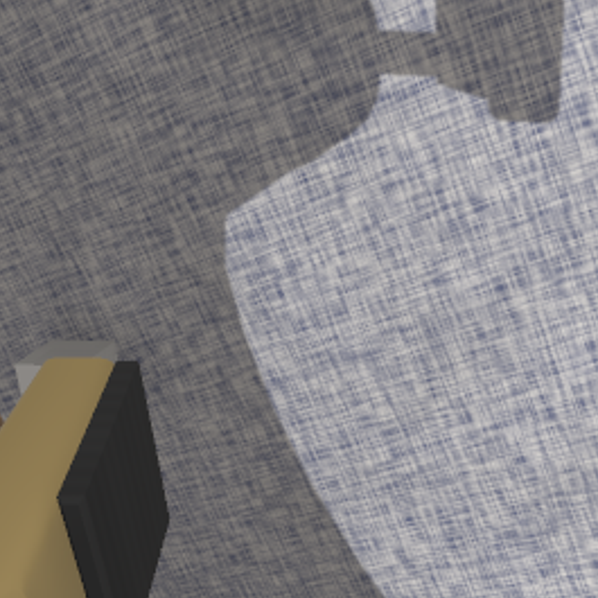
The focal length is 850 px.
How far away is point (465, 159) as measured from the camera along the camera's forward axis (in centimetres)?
27.9

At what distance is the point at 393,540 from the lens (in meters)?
0.34

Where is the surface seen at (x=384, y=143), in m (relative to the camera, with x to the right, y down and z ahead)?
(0.029, -0.052, 0.286)

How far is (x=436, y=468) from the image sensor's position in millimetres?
320

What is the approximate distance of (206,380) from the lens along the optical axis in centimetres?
33.8

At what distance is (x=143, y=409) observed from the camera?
85 millimetres

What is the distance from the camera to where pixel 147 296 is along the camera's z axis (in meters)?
0.33

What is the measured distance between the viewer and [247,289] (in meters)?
0.32

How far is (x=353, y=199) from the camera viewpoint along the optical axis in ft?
0.97

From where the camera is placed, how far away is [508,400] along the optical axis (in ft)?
0.99
